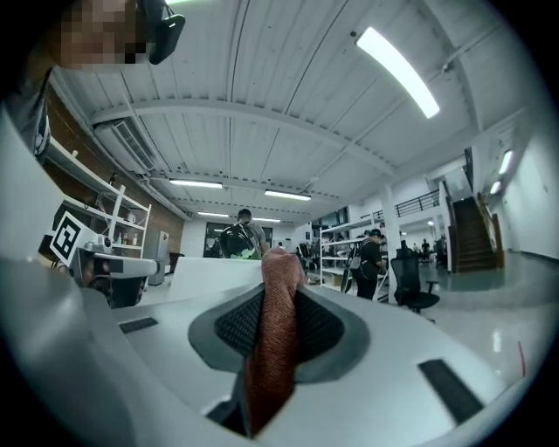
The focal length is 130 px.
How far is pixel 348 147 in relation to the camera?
1777 mm

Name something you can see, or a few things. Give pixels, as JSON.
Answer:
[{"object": "cloth", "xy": [275, 341]}]

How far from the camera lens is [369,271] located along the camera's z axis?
1.663 metres

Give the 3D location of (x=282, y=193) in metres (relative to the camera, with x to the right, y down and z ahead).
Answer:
(0.040, -0.662, 3.099)

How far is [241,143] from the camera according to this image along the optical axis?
2.073 meters

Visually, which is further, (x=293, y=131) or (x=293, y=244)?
(x=293, y=244)

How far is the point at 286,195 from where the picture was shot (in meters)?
3.156

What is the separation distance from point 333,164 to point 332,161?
305mm

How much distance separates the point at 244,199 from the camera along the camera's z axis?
14.546 ft

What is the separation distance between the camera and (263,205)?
16.277 ft

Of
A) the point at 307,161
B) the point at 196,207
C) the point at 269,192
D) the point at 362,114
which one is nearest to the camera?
the point at 362,114

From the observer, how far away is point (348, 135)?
5.777ft

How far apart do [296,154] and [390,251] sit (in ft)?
9.070

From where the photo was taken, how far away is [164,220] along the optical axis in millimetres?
4053

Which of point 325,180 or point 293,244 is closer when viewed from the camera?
point 325,180

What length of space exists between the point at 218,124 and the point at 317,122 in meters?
1.484

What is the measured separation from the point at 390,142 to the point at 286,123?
183.3 cm

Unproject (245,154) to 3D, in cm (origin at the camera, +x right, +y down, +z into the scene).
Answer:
(-68.2, -129.1, 237.2)
